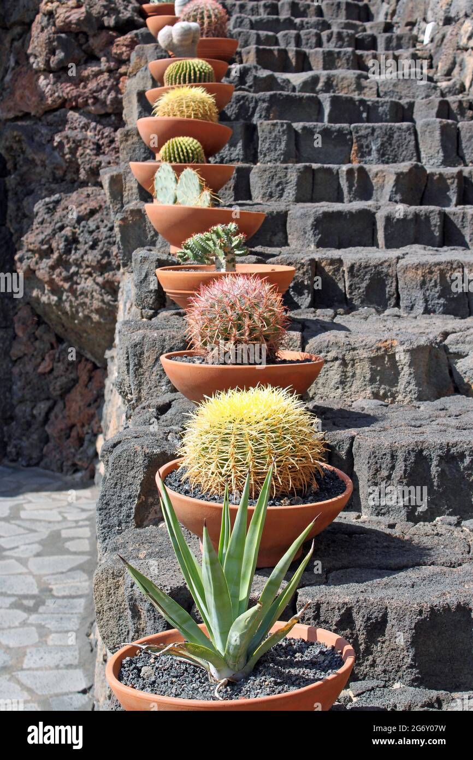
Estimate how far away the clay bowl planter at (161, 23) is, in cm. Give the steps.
Endpoints: (151, 34), (174, 15)
Real size ≈ 26.7 cm
Apparent size = √((174 - 151)² + (34 - 15)²) = 30 px
Focal length ≈ 780 px
Depth = focal length · real size / apparent size = 780 · 26.7 / 30 = 694.2 cm
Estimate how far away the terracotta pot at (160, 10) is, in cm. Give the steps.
Endpoints: (142, 9), (174, 8)
Real size ≈ 29.4 cm
Apparent size = √((174 - 142)² + (9 - 8)²) = 32 px
Depth = focal length · real size / apparent size = 780 · 29.4 / 32 = 716.6 cm
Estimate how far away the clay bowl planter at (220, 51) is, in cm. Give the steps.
Endpoints: (197, 46), (236, 51)
Real size ≈ 34.5 cm
Apparent size = √((236 - 197)² + (51 - 46)²) = 39 px
Depth = focal length · real size / apparent size = 780 · 34.5 / 39 = 690.0 cm
